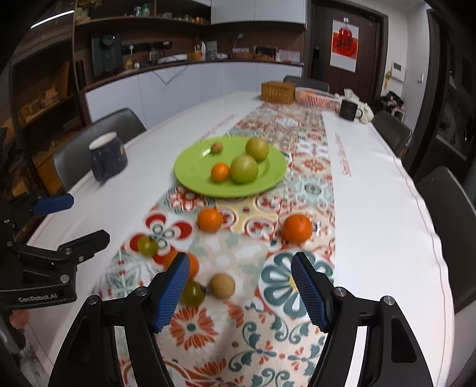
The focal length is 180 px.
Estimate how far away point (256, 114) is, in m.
0.638
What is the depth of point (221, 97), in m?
0.881
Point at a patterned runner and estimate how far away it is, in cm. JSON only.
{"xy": [256, 338], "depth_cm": 15.0}
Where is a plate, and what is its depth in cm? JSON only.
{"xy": [192, 168], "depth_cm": 34.5}
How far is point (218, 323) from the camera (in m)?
0.162
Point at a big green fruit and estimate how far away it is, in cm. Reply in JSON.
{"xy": [243, 168], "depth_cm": 29.2}
